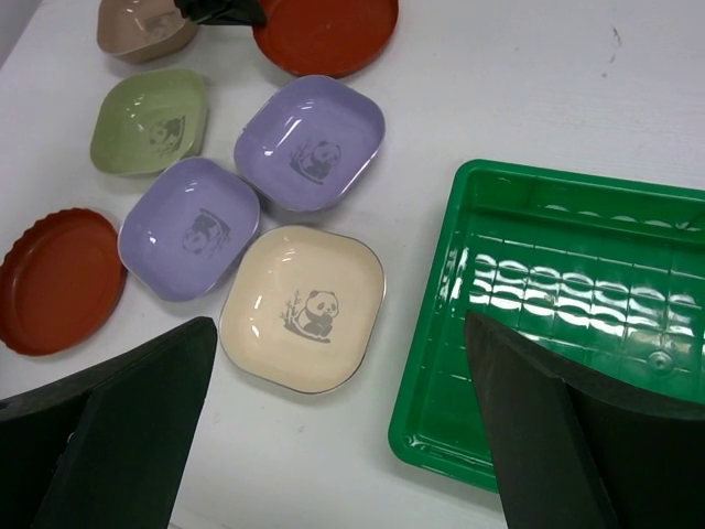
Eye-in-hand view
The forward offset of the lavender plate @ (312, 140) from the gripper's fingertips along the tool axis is 13.2 in.
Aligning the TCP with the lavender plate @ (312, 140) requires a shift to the left.
